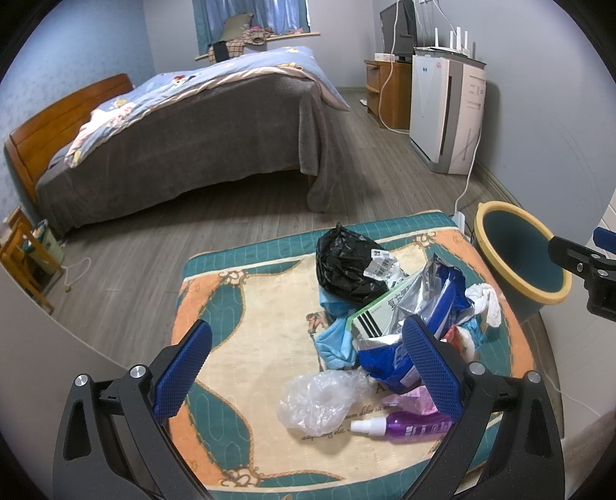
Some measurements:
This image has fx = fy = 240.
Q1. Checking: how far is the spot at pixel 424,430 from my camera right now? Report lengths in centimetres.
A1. 17.5 cm

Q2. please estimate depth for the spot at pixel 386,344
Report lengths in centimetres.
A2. 20.8 cm

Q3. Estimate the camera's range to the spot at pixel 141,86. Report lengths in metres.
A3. 1.393 m

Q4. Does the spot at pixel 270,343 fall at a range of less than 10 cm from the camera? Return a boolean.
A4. False

